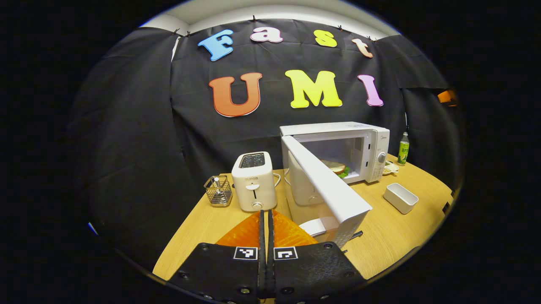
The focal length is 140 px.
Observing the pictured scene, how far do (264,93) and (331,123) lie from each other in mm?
407

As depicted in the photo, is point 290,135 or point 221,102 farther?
point 221,102

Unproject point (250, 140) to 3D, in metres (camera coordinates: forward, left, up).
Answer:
(0.740, 0.103, 0.085)

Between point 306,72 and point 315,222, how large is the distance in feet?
2.873

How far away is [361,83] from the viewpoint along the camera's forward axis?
0.668 meters

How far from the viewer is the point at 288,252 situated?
60 mm

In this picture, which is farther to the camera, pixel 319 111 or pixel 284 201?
pixel 319 111

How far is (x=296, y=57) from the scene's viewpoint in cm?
63.4

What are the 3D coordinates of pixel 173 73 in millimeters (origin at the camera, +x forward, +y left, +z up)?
(537, 610, 584)

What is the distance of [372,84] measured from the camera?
25.75 inches

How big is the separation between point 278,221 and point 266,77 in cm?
79.7

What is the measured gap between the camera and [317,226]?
0.116 meters

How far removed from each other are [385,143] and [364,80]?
69.9cm

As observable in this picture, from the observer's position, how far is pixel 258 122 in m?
0.725

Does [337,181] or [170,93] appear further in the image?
[170,93]

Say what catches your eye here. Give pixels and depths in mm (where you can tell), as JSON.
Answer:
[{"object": "green bottle", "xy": [403, 148]}, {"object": "white microwave oven", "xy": [371, 145], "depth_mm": 390}, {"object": "wire basket", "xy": [218, 191]}, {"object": "white rectangular dish", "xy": [400, 198]}, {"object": "white toaster", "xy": [255, 181], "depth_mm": 349}]

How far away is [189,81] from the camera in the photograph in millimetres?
588

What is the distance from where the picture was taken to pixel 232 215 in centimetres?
37.5
